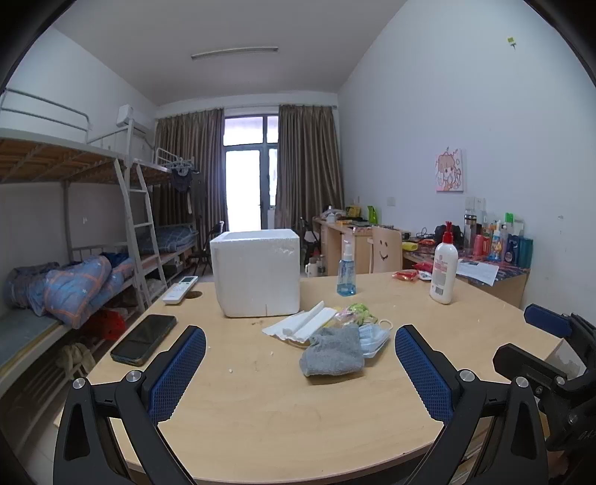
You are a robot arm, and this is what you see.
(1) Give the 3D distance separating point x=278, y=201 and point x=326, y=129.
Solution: 1.55 meters
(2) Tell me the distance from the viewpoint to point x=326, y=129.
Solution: 3.54 meters
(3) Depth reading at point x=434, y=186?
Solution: 1.50 meters
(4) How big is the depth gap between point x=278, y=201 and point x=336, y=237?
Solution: 0.98 meters
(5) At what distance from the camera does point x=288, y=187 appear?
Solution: 3.66 meters
